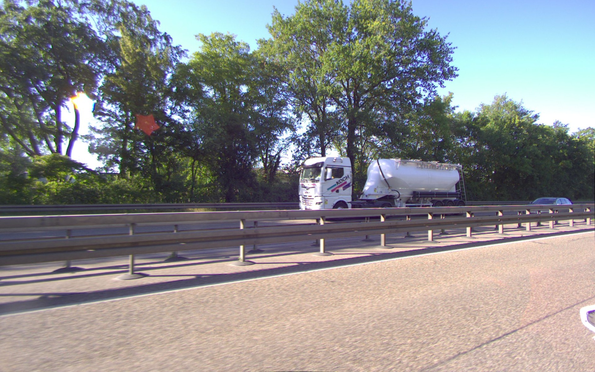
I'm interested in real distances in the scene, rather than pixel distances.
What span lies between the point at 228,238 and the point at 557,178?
198ft

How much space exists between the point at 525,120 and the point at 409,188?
3364cm

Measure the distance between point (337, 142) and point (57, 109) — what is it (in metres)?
27.3

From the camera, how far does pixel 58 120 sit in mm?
23739

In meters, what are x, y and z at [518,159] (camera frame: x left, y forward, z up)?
(-27.20, 37.90, 3.43)

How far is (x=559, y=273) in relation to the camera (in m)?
5.56

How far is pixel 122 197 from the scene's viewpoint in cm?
1964

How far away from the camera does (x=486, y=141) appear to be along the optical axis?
37894 mm

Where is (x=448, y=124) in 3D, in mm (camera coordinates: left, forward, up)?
(-18456, 37772, 7624)

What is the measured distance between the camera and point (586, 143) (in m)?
49.2

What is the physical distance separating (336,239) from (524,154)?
137ft

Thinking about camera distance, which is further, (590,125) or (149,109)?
(590,125)

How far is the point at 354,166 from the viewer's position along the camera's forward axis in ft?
58.9

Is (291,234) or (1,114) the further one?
(1,114)

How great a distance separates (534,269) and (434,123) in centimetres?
3255

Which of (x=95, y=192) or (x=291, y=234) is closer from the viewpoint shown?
(x=291, y=234)

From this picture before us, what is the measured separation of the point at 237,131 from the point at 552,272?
2013cm

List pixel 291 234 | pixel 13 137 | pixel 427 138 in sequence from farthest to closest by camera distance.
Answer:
pixel 427 138 > pixel 13 137 > pixel 291 234

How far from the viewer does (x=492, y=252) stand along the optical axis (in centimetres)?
725

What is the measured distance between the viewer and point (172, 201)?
60.1ft

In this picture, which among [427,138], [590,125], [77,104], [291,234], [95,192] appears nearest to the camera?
[291,234]

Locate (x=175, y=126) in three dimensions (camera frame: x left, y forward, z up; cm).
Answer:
(1003, 2468, 481)

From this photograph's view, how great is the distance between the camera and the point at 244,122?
75.9 ft
